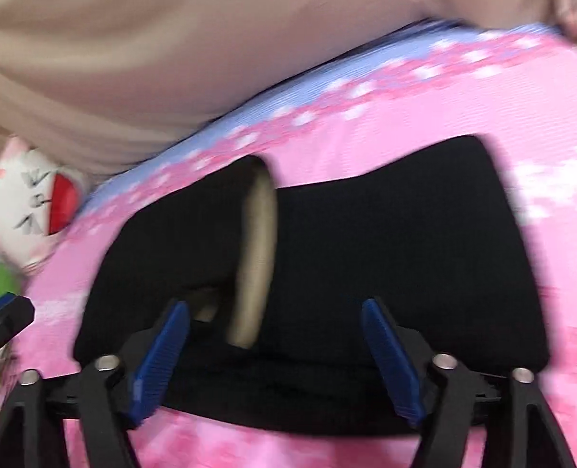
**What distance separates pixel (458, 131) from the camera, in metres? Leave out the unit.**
0.234

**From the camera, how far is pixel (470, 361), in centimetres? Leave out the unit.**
11.7

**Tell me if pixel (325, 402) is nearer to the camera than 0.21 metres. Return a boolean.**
True

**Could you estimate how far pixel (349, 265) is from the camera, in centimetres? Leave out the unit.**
19.2

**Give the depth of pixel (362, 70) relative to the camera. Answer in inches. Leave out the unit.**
15.9

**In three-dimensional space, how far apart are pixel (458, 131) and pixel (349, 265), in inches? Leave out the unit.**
6.7

